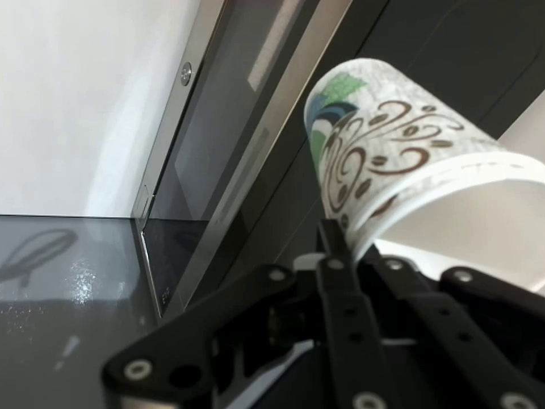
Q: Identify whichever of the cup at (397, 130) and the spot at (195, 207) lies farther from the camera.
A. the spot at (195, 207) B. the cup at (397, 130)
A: A
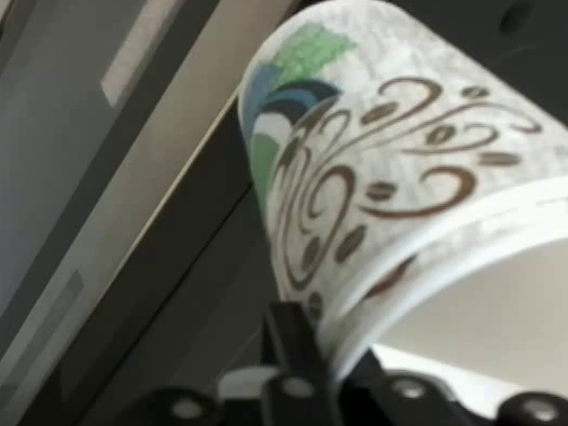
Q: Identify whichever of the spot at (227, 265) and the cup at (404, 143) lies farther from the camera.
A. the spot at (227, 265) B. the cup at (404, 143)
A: A
